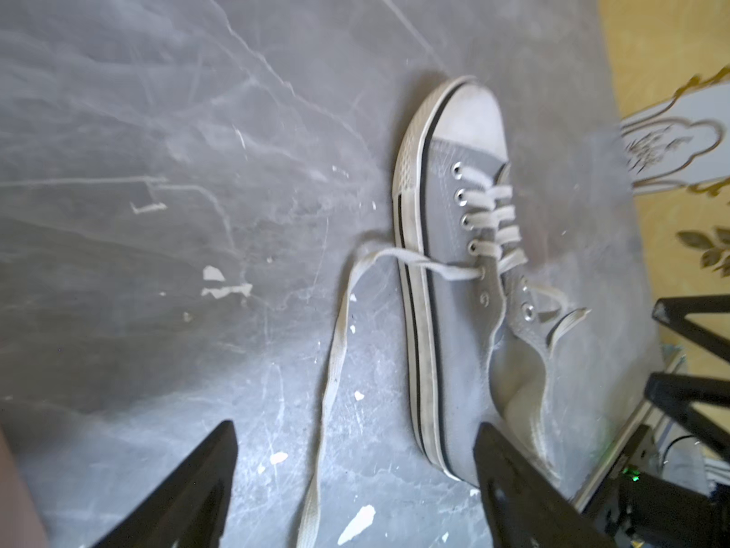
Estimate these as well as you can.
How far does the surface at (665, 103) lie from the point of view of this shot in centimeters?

That's 49.0 centimetres.

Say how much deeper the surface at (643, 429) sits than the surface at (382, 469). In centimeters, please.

The surface at (643, 429) is 21.5 centimetres farther back.

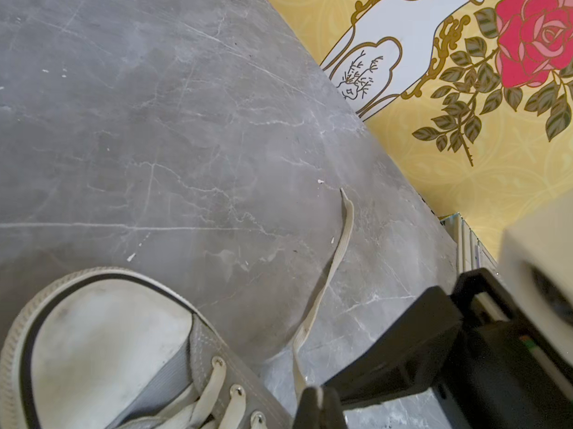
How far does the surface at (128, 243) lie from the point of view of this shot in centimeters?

That's 20.0 centimetres.

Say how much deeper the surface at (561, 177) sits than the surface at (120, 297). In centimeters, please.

The surface at (561, 177) is 33.5 centimetres farther back.

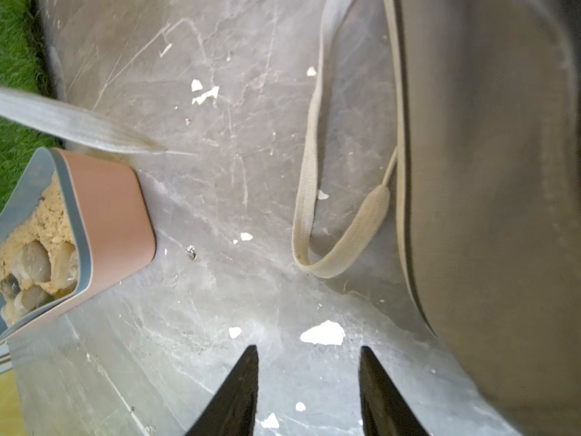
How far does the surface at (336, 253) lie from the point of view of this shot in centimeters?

That's 12.2 centimetres.

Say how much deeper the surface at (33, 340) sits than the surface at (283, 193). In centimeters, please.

The surface at (33, 340) is 21.3 centimetres farther back.

